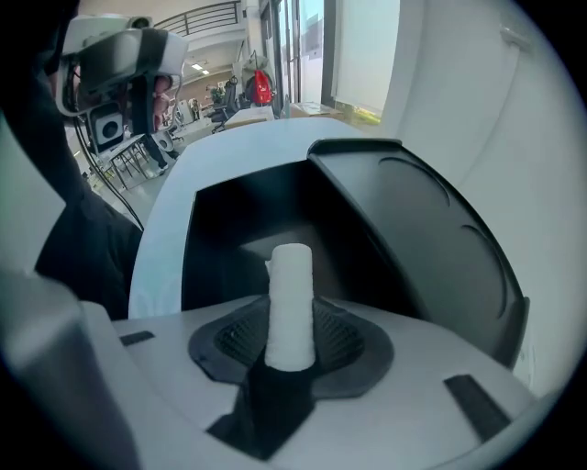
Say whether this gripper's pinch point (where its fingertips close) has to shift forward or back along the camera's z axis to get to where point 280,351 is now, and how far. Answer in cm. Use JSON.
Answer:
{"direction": "back", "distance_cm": 2.2}

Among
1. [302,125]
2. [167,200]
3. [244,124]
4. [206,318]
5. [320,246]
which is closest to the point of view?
[206,318]

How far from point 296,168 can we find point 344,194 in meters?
0.071

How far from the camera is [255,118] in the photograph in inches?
28.78

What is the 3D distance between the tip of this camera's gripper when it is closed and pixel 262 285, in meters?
0.041

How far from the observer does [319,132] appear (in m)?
0.369

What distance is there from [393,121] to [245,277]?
66.6cm

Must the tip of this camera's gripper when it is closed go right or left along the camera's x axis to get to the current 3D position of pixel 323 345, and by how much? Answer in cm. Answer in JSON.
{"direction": "right", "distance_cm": 2.8}

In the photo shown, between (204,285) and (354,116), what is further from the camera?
(354,116)

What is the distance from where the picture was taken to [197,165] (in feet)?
0.930

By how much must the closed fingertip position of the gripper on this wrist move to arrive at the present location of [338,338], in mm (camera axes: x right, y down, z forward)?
(34, 11, -38)

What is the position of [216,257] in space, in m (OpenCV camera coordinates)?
(-0.091, 0.030, 0.148)

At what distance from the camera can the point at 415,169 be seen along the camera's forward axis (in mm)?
119

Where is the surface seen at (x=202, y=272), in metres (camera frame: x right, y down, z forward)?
(-0.081, 0.036, 0.106)

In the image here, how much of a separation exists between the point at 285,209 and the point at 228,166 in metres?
0.192

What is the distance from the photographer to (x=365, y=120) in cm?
86.2

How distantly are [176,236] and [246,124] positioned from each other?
907mm

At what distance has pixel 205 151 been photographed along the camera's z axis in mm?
333

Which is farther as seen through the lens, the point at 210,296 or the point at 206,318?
the point at 210,296

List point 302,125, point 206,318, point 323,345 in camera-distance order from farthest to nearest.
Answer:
point 302,125, point 323,345, point 206,318

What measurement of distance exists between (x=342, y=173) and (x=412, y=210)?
0.212ft

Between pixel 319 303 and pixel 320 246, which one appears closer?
pixel 319 303

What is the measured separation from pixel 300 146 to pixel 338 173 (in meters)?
0.254

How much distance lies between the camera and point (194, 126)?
264.1 cm

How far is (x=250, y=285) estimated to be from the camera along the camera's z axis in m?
0.138

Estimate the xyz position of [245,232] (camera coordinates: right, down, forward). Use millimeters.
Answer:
(-63, 1, 173)

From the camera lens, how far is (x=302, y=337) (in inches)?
3.52
